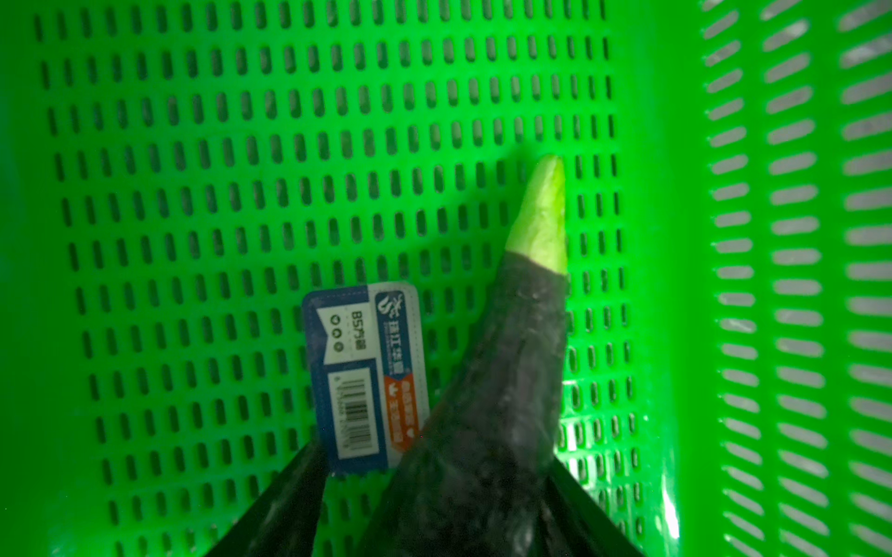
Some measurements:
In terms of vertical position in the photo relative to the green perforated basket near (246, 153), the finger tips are further down.
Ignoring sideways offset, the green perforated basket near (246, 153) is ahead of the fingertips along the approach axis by 5.2cm.
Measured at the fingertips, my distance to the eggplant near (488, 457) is 2.7cm.
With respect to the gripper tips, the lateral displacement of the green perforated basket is 6.4cm to the left.
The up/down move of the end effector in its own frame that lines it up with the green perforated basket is 7.6cm up.
